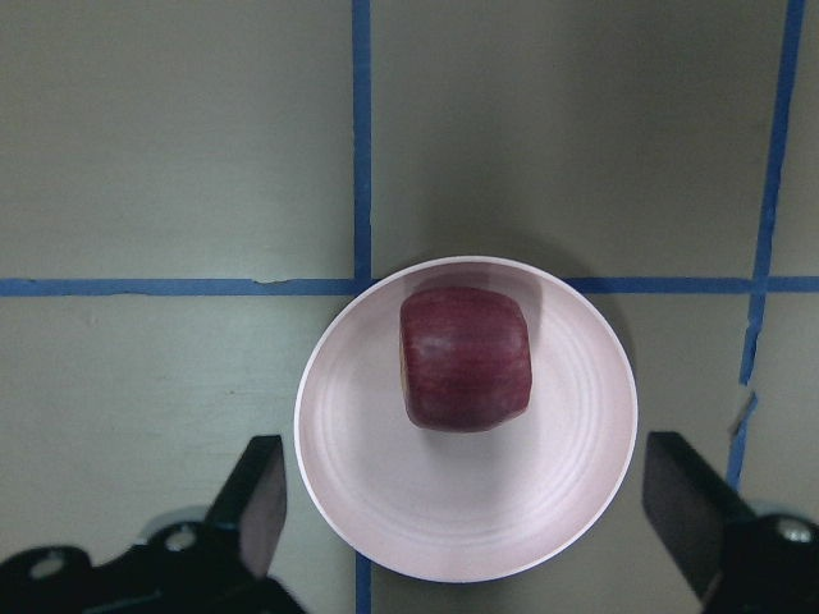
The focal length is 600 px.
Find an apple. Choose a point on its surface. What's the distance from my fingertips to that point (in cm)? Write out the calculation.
Where the fingertips would meet: at (463, 449), depth ≈ 15.9 cm
Apple: at (465, 335), depth ≈ 29.1 cm
Forward = object depth - fingertip depth = 29.1 - 15.9 = 13.2 cm
Right of the fingertips ≈ 1.1 cm
Down from the fingertips ≈ -2.3 cm
Total distance = √(forward² + right² + down²) = √(13.2² + 1.1² + (-2.3)²) = 13.4 cm
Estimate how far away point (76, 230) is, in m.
0.334
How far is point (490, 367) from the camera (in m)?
0.291
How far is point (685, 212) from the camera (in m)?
0.346
